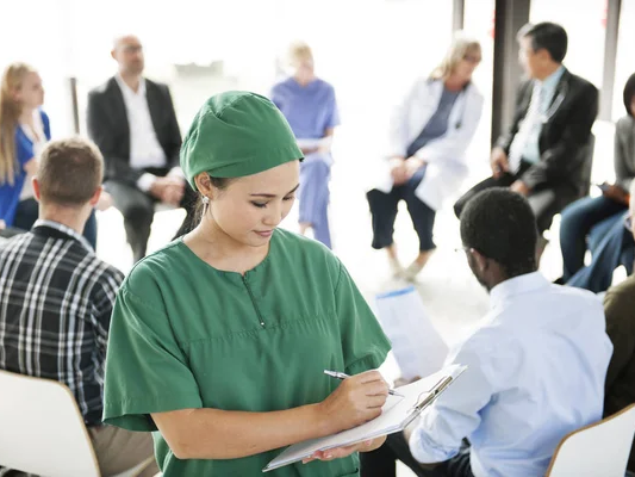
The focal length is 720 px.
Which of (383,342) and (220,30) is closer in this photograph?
(383,342)

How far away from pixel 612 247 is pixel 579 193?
0.81 metres

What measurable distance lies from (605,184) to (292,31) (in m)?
3.37

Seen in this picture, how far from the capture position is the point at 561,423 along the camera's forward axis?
1676mm

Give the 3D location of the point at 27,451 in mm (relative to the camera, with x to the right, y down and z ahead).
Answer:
(-785, 577, 1937)

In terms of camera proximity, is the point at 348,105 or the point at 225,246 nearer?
the point at 225,246

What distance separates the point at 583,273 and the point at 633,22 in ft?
7.43

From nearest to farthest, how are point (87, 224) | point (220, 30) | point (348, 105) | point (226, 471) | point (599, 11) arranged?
point (226, 471) → point (87, 224) → point (599, 11) → point (220, 30) → point (348, 105)

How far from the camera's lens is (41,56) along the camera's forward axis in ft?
17.4

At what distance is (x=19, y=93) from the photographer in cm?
379

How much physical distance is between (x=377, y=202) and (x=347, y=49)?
9.02ft

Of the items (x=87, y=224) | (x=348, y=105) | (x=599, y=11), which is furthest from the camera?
(x=348, y=105)

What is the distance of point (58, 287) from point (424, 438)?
40.4 inches

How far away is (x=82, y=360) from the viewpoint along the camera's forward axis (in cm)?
195

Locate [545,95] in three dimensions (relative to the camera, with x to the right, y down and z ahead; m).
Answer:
(1.26, -0.79, 4.01)

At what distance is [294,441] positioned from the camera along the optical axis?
122 centimetres

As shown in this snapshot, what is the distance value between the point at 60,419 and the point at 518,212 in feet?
4.16

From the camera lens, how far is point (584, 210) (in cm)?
377

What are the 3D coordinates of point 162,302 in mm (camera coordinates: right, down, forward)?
(-261, 108, 1209)

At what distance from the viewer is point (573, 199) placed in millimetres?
3996

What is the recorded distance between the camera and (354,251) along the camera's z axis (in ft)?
16.7

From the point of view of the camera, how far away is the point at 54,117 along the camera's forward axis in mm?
5606

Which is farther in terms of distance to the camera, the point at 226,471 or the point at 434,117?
the point at 434,117
